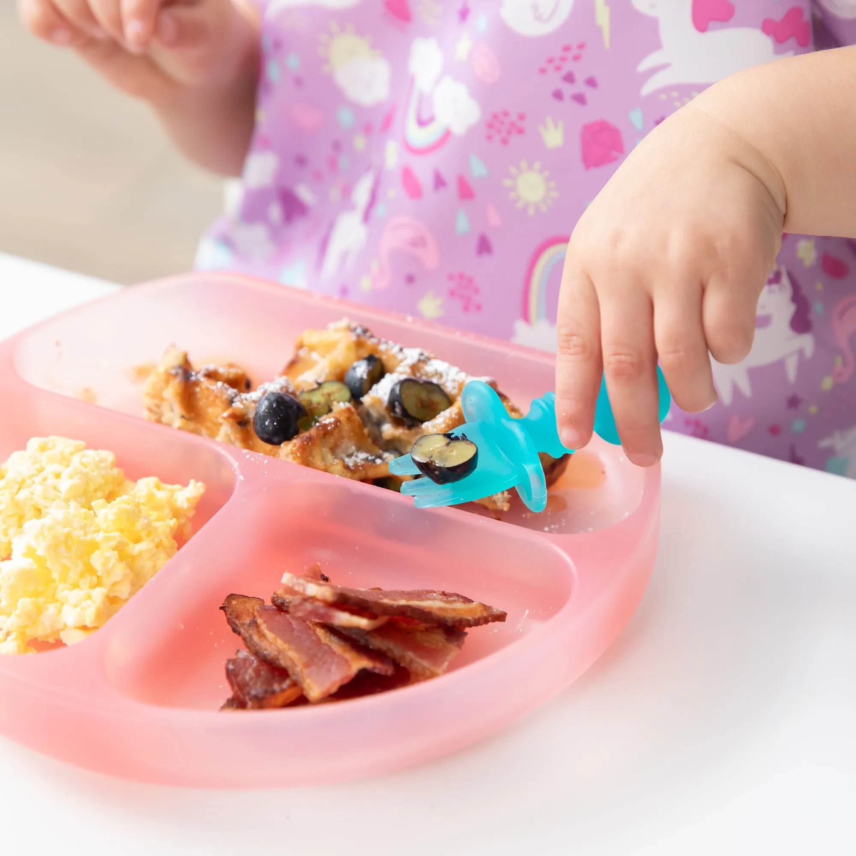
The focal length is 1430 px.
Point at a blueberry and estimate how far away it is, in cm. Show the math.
Position in the image: (444, 457)
Endpoints: (410, 454), (477, 459)
Size in the image = sqrt((477 - 410)**2 + (459 - 454)**2) = 67 px
Real size ~ 1.7 cm
Distance from the camera = focal length * real size / size in the image = 1430 * 1.7 / 67 = 36.3 cm
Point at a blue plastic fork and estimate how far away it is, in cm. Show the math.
Position in the image: (507, 447)
Endpoints: (402, 486), (667, 388)
Size in the image = sqrt((667 - 402)**2 + (486 - 388)**2) = 283 px
Real size ~ 7.2 cm
Distance from the camera = focal length * real size / size in the image = 1430 * 7.2 / 283 = 36.4 cm
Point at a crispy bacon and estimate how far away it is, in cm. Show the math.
Position in the image: (400, 602)
Endpoints: (282, 582), (503, 618)
Size in the image = sqrt((503 - 282)**2 + (618 - 582)**2) = 224 px
Real size ~ 5.2 cm
Distance from the camera = focal length * real size / size in the image = 1430 * 5.2 / 224 = 33.2 cm
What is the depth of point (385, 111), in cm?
55.4
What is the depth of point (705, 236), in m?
0.346
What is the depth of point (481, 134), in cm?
50.3
